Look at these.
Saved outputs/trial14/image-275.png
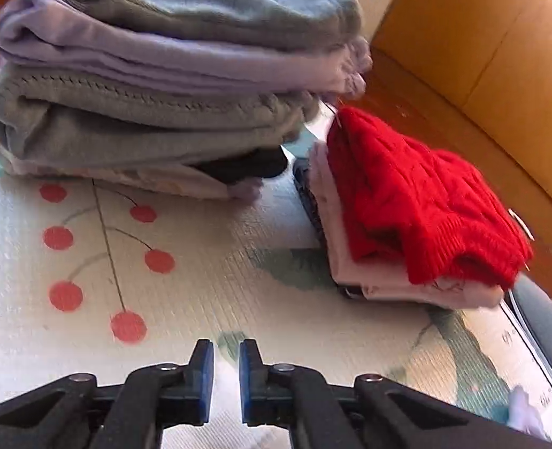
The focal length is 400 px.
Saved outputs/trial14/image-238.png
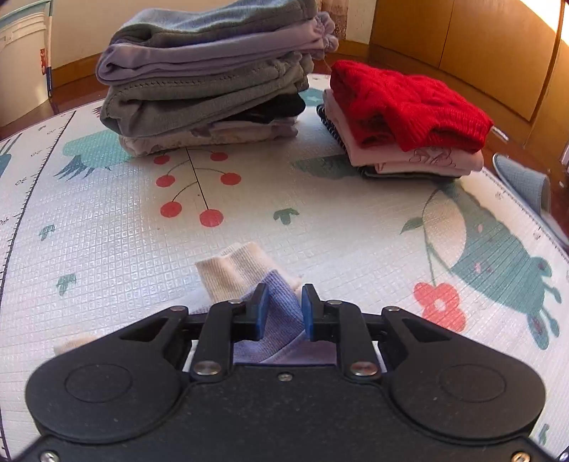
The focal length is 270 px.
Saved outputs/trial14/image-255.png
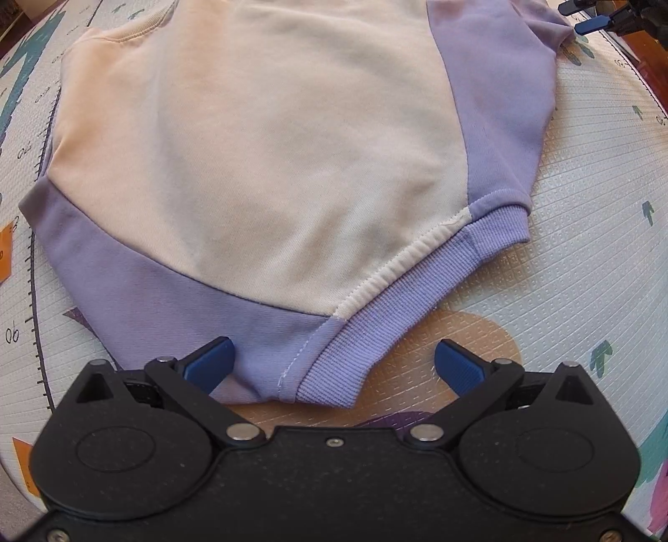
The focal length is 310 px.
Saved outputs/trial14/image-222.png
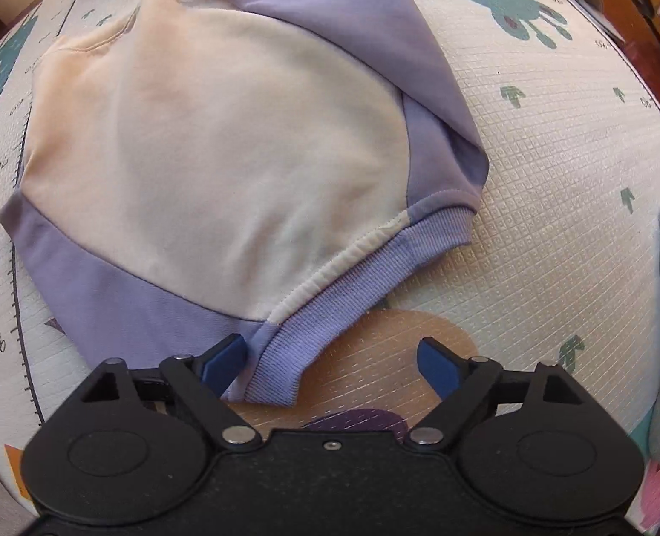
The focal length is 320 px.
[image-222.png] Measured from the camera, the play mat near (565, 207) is 15.4 centimeters away.
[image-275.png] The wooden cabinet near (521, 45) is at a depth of 103.8 centimeters.
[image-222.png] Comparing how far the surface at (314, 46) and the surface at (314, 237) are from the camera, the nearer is the surface at (314, 237).
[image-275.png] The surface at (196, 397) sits 8.9 centimeters from the camera.
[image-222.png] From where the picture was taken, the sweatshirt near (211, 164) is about 15.3 centimeters away.
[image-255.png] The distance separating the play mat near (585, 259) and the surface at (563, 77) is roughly 20.3 centimeters.
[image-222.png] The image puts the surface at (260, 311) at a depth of 13.8 centimeters.
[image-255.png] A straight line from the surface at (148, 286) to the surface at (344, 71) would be 17.9 centimeters long.
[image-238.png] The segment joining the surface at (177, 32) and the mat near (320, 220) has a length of 25.6 centimeters.
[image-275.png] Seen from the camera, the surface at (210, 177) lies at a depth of 34.5 centimeters.
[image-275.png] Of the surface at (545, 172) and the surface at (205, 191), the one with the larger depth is the surface at (545, 172).
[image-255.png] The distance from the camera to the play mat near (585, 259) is 16.1 centimeters.
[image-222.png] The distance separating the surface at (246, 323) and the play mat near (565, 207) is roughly 19.4 centimeters.
